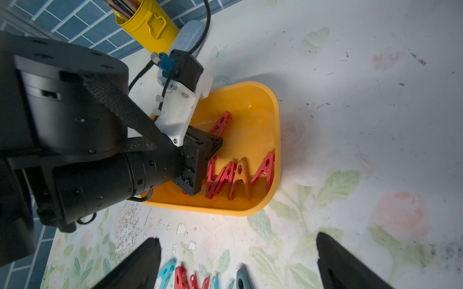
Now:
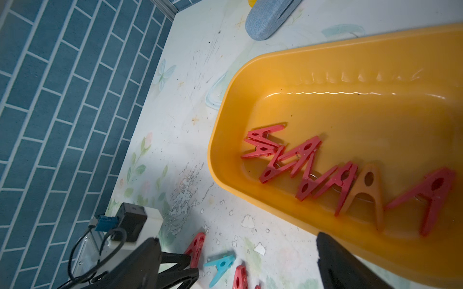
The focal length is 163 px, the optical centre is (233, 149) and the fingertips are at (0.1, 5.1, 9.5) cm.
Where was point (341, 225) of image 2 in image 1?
[233, 203]
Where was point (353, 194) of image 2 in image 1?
[233, 182]
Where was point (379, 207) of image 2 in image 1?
[246, 185]
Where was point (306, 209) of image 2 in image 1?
[214, 201]
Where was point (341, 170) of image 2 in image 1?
[227, 169]
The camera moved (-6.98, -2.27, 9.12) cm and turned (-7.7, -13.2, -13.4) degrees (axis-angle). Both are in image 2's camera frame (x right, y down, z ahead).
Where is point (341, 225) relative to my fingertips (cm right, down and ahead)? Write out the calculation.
Match in image 1: (233, 203)
Lens distortion: small
With the camera's turn undone = (233, 203) rotated by (7.7, 13.2, 13.4) degrees = (260, 183)
Disparity in x = 260 - 341 = -81 px
Pixels from centre = 260 - 233 = 27 px
Depth = (focal length * move right - pixels from centre * move ahead) / disparity = (163 * (-6.98) - 27 * 9.12) / (-81) = (-1137.74 - 246.24) / (-81) = -1383.98 / (-81) = 17.1 cm
Right of the camera ~ 11.3 cm
Down from the camera ~ 7.5 cm
From the fingertips = (right, down, depth) - fingertips = (11.3, 7.5, 17.1) - (0.1, 5.1, 9.5) = (11.2, 2.4, 7.6) cm
Between the fingers? no
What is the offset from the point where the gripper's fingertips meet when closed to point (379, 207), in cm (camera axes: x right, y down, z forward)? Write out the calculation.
Match in image 1: (246, 185)
Lens distortion: small
With the camera's turn undone = (246, 185) rotated by (7.7, 13.2, 13.4) degrees = (278, 170)
Disparity in x = 278 - 379 = -101 px
Pixels from centre = 278 - 233 = 45 px
Depth = (focal length * move right - pixels from centre * move ahead) / disparity = (163 * (-6.98) - 45 * 9.12) / (-101) = (-1137.74 - 410.4) / (-101) = -1548.14 / (-101) = 15.3 cm
Right of the camera ~ 13.8 cm
Down from the camera ~ 5.1 cm
From the fingertips = (right, down, depth) - fingertips = (13.8, 5.1, 15.3) - (0.1, 5.1, 9.5) = (13.7, 0.0, 5.8) cm
Between the fingers? no
